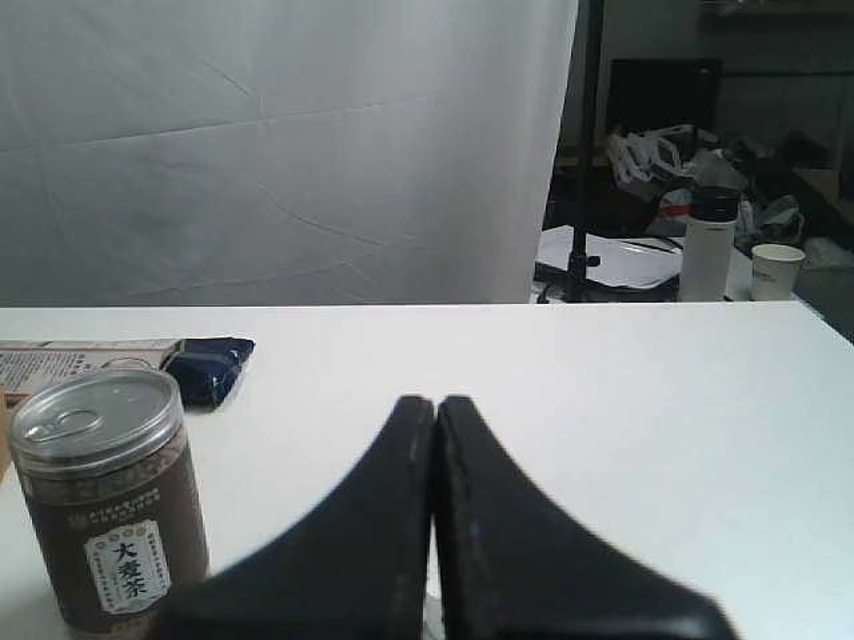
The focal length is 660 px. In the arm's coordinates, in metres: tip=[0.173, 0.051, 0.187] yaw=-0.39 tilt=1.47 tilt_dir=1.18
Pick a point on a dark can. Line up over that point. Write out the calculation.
Dark can: pixel (111, 500)
Going straight down, the gripper lands: below the image
Gap right in the image ≈ -0.137 m
Gap up in the image ≈ 0.126 m
Image right, in the arm's axes = (cos(yaw), sin(yaw)) = (cos(-0.39), sin(-0.39)) = (0.925, -0.380)
Image up, in the arm's axes = (-sin(yaw), cos(yaw)) = (0.380, 0.925)
Move = gap right × image right + gap up × image up = -0.137 × (0.925, -0.380) + 0.126 × (0.380, 0.925) = (-0.079, 0.169) m
Target = tip + move = (0.173, 0.051) + (-0.079, 0.169) = (0.094, 0.220) m
Distance to move = √((-0.079)² + 0.169²) = 0.187 m
Already lined up (within 0.02 m)? 0.187 ≥ 0.02, so no
